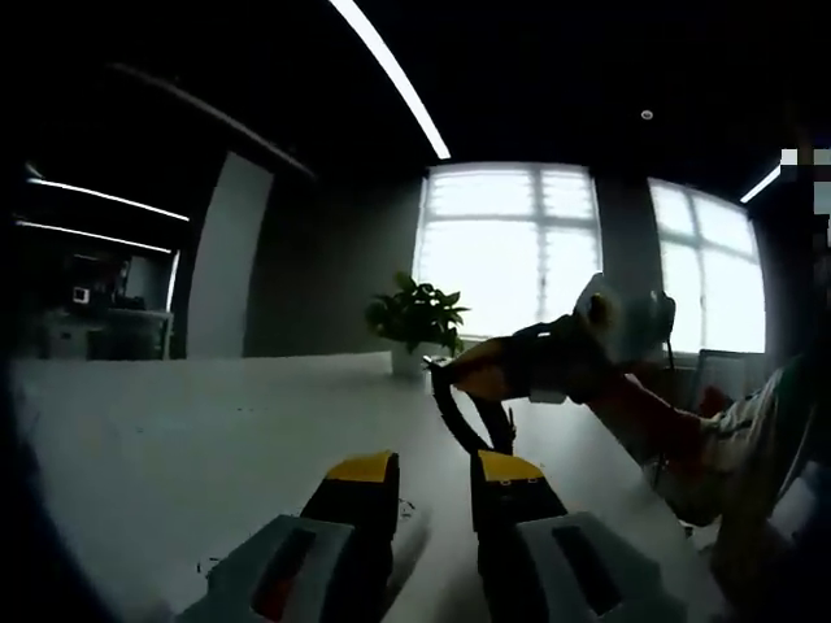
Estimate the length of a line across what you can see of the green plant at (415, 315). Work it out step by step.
Physical size ≈ 33.4 cm
Endpoints: (375, 300), (457, 331)
Size in pixels = √((457 - 375)² + (331 - 300)²) = 88 px
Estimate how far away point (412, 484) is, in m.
0.257
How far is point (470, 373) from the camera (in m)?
0.218
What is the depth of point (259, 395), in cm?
47.2
